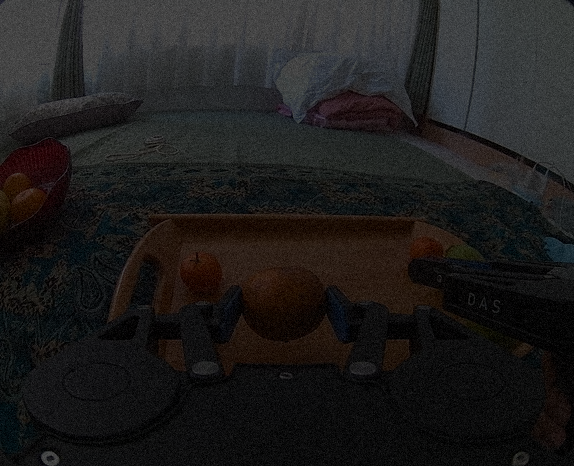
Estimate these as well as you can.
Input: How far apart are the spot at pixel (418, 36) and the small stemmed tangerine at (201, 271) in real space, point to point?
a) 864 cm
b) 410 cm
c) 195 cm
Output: c)
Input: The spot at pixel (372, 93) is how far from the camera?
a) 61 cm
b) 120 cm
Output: b)
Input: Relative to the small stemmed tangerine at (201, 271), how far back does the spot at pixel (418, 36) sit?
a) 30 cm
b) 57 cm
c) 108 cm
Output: c)
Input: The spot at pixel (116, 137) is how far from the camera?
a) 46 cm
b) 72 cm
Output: b)
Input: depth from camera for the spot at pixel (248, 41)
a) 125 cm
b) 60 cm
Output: a)
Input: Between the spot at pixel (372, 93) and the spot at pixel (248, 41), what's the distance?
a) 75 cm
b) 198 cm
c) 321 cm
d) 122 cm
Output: a)
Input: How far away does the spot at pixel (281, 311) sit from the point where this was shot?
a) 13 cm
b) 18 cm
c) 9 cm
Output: a)
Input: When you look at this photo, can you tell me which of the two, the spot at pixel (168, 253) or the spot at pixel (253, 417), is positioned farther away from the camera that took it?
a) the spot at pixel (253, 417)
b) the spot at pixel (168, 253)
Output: b)
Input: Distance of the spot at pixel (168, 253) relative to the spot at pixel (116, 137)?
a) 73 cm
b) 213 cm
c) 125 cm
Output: a)
